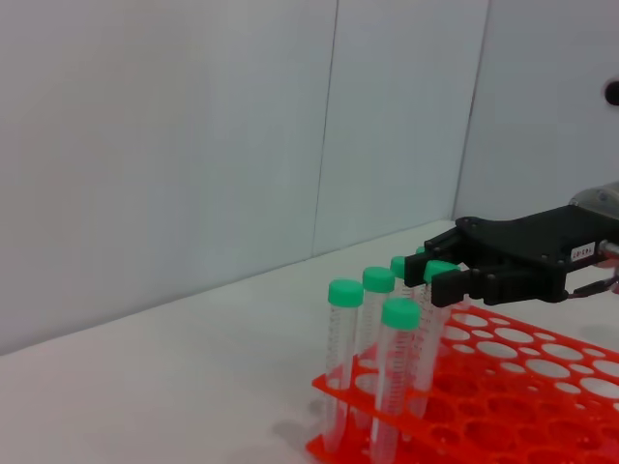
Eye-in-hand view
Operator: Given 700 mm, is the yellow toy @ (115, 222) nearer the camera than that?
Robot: No yellow toy in view, so I can't say.
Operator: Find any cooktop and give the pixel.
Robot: I don't see any cooktop in this image.
Operator: Give me the range from the camera to the spot at (357, 359). (Unit: millimeters) Answer in a sentence.
Robot: The distance between the camera and the spot at (357, 359) comes out to 381 mm.
Operator: Locate the rack and estimate the distance from the camera (millimeters).
Robot: (522, 388), 392 mm
Operator: State how much farther from the camera the spot at (366, 15) is than the tube @ (438, 269). (Unit: millimeters) Answer in a sentence.
Robot: The depth gap between the tube @ (438, 269) and the farther spot at (366, 15) is 313 mm.
